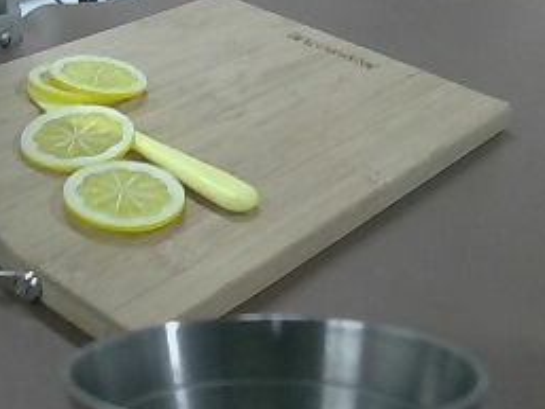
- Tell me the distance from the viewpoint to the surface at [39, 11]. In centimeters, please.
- 68.1 centimetres.
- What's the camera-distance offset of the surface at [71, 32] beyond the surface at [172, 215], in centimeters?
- 21.0 centimetres.
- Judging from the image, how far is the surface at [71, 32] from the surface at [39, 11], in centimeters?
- 3.9 centimetres.
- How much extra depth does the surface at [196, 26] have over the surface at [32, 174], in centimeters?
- 19.1 centimetres.
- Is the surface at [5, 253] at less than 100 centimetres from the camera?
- Yes.
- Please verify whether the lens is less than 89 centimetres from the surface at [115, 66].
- Yes.
